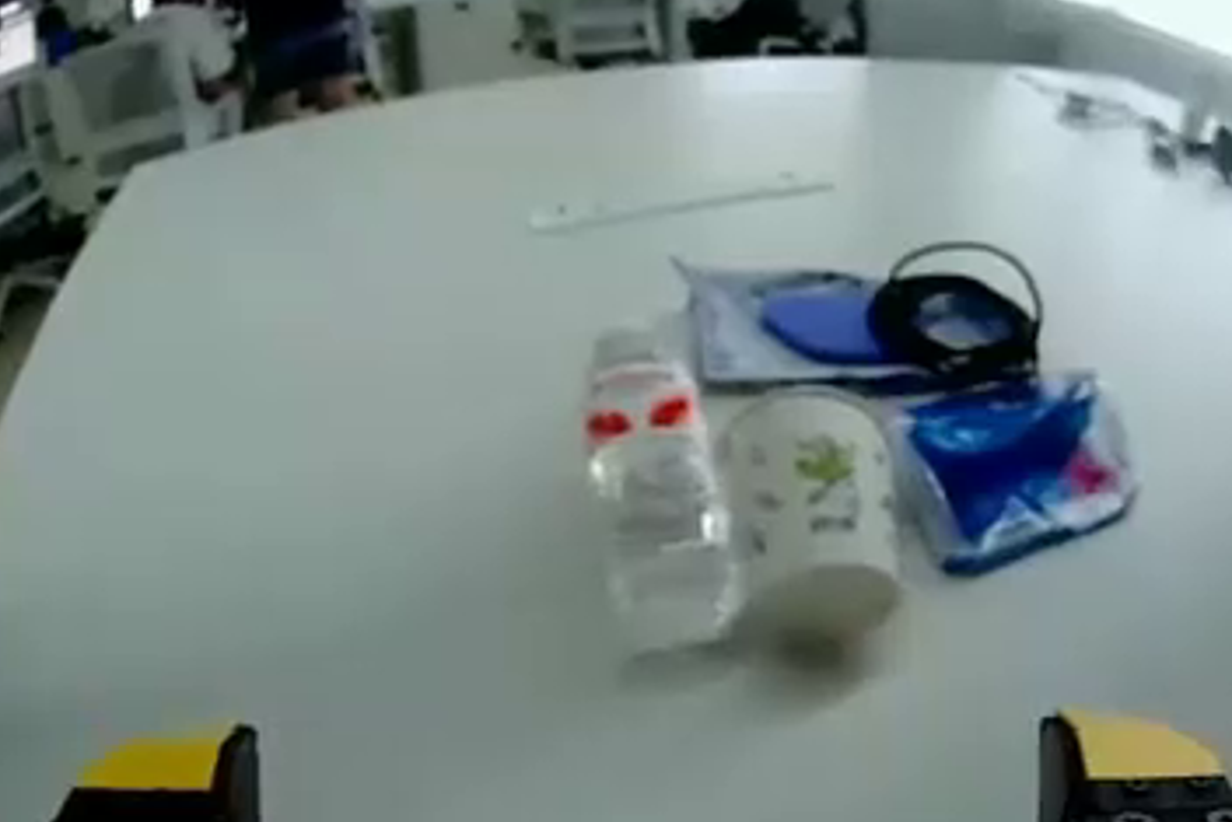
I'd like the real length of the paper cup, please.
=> 99 millimeters
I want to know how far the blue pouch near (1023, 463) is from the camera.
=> 328 millimeters
